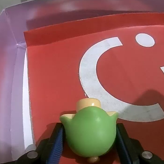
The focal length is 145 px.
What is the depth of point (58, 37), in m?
0.198
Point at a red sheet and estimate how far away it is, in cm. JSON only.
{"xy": [55, 81], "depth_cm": 16.4}
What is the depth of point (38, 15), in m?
0.176
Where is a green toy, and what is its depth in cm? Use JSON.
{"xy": [90, 135], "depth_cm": 9.6}
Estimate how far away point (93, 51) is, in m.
0.193
